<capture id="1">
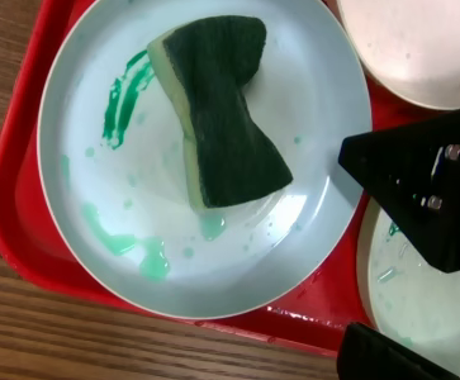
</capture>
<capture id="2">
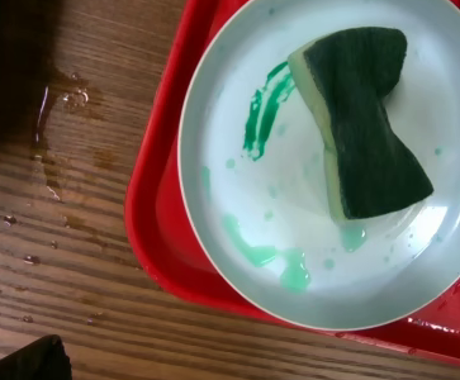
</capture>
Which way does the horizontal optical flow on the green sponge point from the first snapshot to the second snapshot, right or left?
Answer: right
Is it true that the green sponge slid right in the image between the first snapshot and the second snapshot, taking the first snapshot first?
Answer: yes
